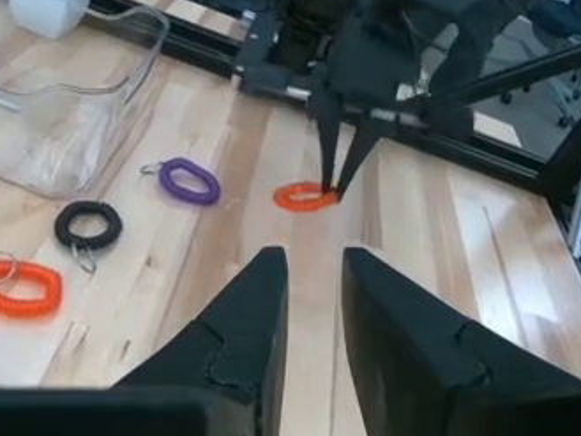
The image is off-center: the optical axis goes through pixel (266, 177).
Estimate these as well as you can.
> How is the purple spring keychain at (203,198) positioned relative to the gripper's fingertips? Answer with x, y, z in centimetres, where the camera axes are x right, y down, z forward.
[-6.4, 0.0, 39.3]
